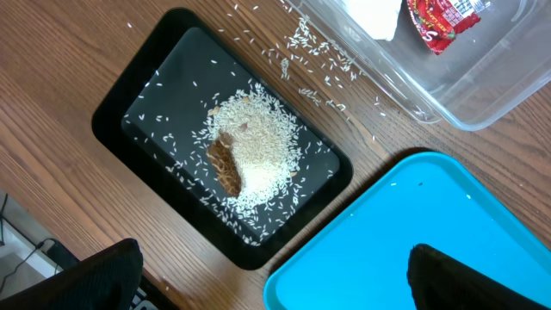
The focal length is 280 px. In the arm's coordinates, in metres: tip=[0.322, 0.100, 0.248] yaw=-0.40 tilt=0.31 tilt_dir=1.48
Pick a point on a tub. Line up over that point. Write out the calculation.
Tub: at (482, 86)
Spot straight below the gripper: (295, 151)
Offset right in the picture ≈ 0.183 m
Offset up in the picture ≈ 0.073 m
Picture right, in the arm's axes = (cos(yaw), sin(yaw)) = (cos(-0.40), sin(-0.40)) = (0.921, -0.389)
Picture up, in the arm's axes = (-sin(yaw), cos(yaw)) = (0.389, 0.921)
Move = offset right · picture right + offset up · picture up = 0.183 · (0.921, -0.389) + 0.073 · (0.389, 0.921) = (0.197, -0.004) m
New position = tip + move = (0.322, 0.100) + (0.197, -0.004) = (0.519, 0.096) m
Distance to move = √(0.197² + (-0.004)²) = 0.197 m
Lined up to begin with (within 0.02 m)? 0.197 ≥ 0.02, so no
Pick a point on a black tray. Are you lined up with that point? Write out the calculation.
Black tray: at (130, 113)
Spot straight below the gripper: (295, 151)
Offset right in the picture ≈ -0.211 m
Offset up in the picture ≈ 0.043 m
Picture right, in the arm's axes = (cos(yaw), sin(yaw)) = (cos(-0.40), sin(-0.40)) = (0.921, -0.389)
Picture up, in the arm's axes = (-sin(yaw), cos(yaw)) = (0.389, 0.921)
Move = offset right · picture right + offset up · picture up = -0.211 · (0.921, -0.389) + 0.043 · (0.389, 0.921) = (-0.178, 0.122) m
New position = tip + move = (0.322, 0.100) + (-0.178, 0.122) = (0.144, 0.222) m
Distance to move = √((-0.178)² + 0.122²) = 0.216 m
Lined up (within 0.02 m)? 0.216 ≥ 0.02, so no
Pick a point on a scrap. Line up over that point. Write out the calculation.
Scrap: at (225, 164)
Spot straight below the gripper: (295, 151)
Offset right in the picture ≈ -0.082 m
Offset up in the picture ≈ -0.015 m
Picture right, in the arm's axes = (cos(yaw), sin(yaw)) = (cos(-0.40), sin(-0.40)) = (0.921, -0.389)
Picture up, in the arm's axes = (-sin(yaw), cos(yaw)) = (0.389, 0.921)
Move = offset right · picture right + offset up · picture up = -0.082 · (0.921, -0.389) + (-0.015) · (0.389, 0.921) = (-0.081, 0.018) m
New position = tip + move = (0.322, 0.100) + (-0.081, 0.018) = (0.241, 0.118) m
Distance to move = √((-0.081)² + 0.018²) = 0.083 m
Lined up to begin with (within 0.02 m)? 0.083 ≥ 0.02, so no
